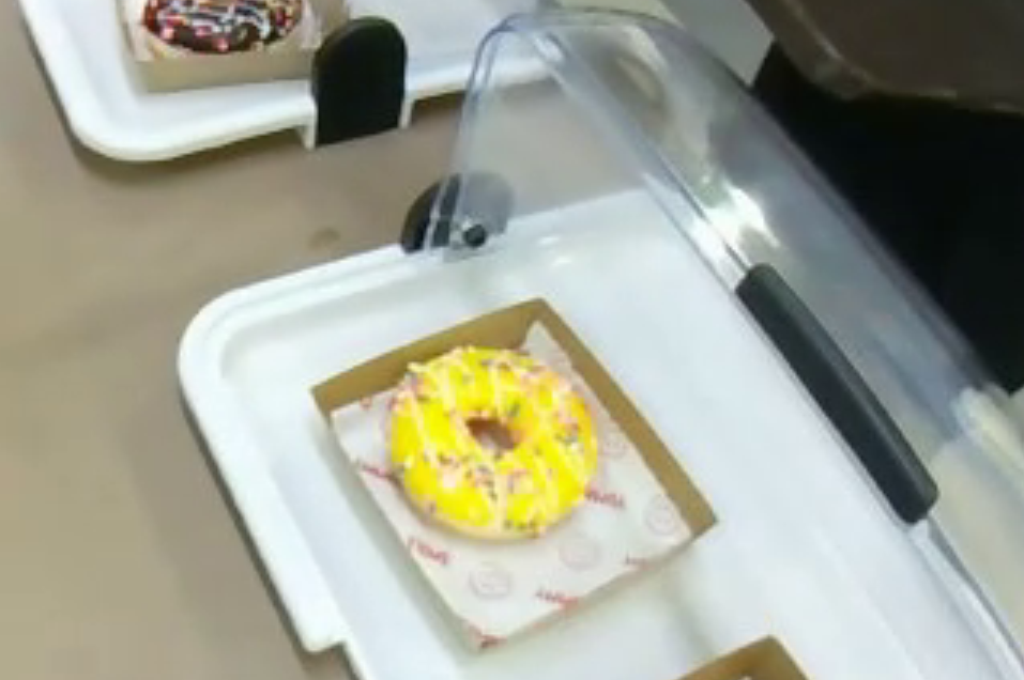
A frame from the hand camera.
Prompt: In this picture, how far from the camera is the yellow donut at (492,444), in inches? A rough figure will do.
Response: 20

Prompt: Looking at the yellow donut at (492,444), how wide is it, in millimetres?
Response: 91

